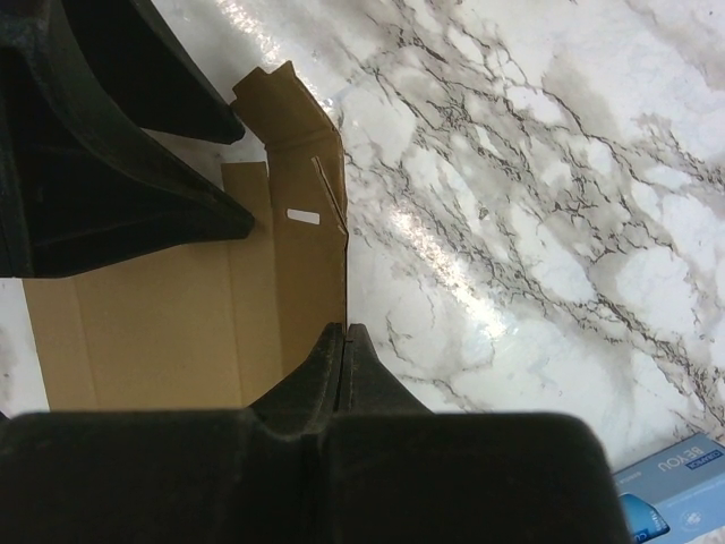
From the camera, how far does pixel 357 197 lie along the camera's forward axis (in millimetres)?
237

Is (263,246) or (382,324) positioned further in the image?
(382,324)

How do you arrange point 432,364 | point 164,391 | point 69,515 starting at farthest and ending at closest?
point 432,364, point 164,391, point 69,515

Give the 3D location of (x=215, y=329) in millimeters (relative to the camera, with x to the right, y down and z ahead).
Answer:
(-78, 29, 232)

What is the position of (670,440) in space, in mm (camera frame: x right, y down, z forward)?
(199, 109, 288)

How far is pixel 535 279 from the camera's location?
0.839 feet

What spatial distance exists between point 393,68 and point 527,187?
0.10 metres

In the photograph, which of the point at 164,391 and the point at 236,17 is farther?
the point at 164,391

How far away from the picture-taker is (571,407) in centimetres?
27.5

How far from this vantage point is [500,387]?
26.7cm

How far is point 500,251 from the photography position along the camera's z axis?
25.0 centimetres

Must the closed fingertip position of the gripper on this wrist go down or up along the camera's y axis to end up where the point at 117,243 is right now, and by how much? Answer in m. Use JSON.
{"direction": "up", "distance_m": 0.031}

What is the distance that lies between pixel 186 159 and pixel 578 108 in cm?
20.9

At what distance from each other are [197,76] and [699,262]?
0.952ft

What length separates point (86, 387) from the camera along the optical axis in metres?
0.24

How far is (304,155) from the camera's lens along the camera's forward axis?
0.17 meters

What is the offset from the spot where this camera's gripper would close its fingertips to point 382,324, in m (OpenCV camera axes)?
(0.016, 0.009, 0.103)

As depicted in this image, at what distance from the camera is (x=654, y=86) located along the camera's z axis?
24.1cm

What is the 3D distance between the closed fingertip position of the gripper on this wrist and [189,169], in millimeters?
77

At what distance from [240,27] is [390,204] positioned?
0.11 meters

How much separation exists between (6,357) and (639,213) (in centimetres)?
36.0

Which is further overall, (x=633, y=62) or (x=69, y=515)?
(x=633, y=62)

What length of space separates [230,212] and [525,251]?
0.538ft

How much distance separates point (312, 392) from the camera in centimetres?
8.8

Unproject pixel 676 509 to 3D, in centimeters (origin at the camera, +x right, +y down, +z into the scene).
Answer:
(18.3, 13.8, 25.9)

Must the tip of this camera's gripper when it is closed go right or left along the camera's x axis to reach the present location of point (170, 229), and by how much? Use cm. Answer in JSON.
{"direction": "left", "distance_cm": 6.6}

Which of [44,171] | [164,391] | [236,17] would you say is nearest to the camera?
[44,171]
